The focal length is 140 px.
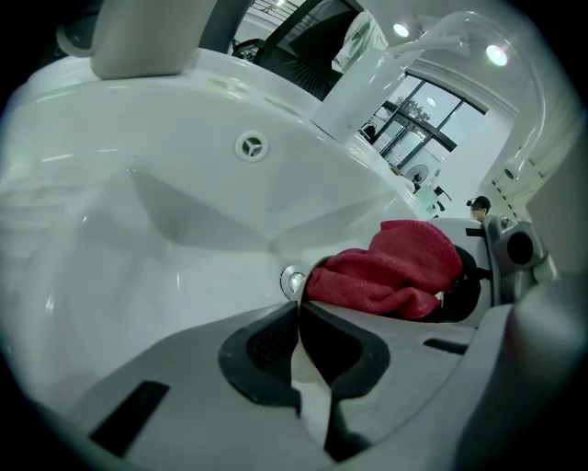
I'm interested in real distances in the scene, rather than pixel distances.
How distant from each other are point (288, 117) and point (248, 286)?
0.606 ft

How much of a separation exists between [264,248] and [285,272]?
4.7cm

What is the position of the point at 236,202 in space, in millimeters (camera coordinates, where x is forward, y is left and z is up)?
(139, 61, 33)

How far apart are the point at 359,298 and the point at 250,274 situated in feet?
0.43

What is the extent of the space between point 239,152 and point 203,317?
0.16m

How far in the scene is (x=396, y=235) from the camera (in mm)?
89

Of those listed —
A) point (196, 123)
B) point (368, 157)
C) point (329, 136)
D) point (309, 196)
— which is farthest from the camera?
point (368, 157)

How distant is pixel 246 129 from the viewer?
0.302 ft

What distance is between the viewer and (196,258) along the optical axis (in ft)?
0.43

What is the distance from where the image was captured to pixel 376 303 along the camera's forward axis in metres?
0.07

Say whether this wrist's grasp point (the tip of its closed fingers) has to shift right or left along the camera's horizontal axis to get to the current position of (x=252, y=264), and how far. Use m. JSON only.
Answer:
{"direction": "left", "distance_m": 0.064}

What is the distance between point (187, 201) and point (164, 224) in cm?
3.3

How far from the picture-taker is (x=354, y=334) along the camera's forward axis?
5.7cm

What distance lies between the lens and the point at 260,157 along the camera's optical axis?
0.377 feet

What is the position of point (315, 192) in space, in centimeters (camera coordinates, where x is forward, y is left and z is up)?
(17.0, -2.6, 5.2)

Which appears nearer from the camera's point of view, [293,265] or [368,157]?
[293,265]

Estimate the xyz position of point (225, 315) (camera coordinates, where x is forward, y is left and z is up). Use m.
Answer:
(0.130, 0.076, -0.089)

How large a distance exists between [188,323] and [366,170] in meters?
0.28

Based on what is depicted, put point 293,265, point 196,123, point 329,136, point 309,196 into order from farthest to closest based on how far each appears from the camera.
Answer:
point 293,265
point 309,196
point 329,136
point 196,123

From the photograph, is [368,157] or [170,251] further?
[368,157]

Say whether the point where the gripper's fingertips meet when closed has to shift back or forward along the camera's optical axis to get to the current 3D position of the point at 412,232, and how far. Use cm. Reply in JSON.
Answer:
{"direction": "back", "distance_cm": 2.8}

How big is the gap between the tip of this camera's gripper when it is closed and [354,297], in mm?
40

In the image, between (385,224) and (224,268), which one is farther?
(224,268)

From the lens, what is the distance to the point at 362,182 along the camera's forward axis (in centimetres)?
18.8

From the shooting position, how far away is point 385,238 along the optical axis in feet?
0.33

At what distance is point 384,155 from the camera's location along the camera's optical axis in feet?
11.63

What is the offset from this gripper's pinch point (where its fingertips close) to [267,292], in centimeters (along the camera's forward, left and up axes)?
(6.3, 4.3, -2.3)
